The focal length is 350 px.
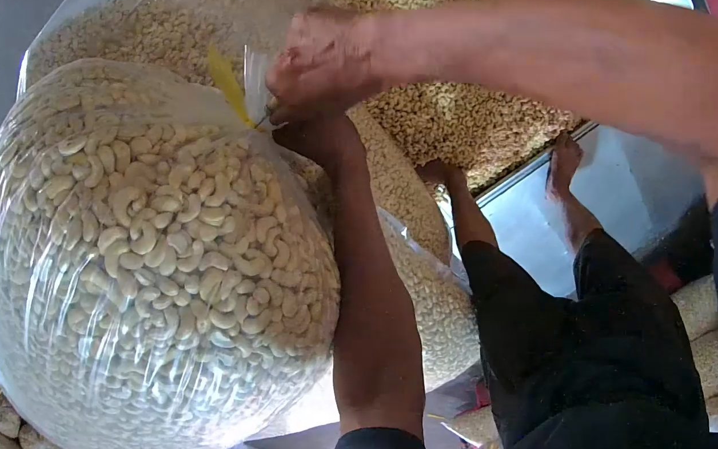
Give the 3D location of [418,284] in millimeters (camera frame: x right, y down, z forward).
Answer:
(87, 89, 511)

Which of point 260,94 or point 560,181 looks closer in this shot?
point 260,94

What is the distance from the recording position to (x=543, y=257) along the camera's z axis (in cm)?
112.4

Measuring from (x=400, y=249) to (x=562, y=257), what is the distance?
0.907 meters

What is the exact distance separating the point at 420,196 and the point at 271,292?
539 mm

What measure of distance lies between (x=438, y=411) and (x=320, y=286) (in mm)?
2228

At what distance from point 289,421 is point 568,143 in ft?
3.680

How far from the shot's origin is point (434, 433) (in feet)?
6.613

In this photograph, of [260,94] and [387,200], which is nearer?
[260,94]

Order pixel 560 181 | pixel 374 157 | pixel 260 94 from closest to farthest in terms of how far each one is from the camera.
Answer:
1. pixel 260 94
2. pixel 374 157
3. pixel 560 181

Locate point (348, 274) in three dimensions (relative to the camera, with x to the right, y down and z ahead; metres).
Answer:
(-0.010, 0.047, 0.334)

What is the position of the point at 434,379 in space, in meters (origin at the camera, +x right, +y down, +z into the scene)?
(0.133, 0.288, 0.596)

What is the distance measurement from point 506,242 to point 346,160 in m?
0.932

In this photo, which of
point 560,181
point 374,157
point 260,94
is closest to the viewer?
point 260,94

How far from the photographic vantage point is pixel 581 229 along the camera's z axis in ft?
2.358

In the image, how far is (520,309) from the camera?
58.5 cm

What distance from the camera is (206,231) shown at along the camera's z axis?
221 mm

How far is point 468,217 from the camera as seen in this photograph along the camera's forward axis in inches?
31.46

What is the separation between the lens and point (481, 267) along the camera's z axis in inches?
27.21

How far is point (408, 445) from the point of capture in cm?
24.8

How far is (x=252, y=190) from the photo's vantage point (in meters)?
0.256

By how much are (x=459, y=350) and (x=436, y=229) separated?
0.271m
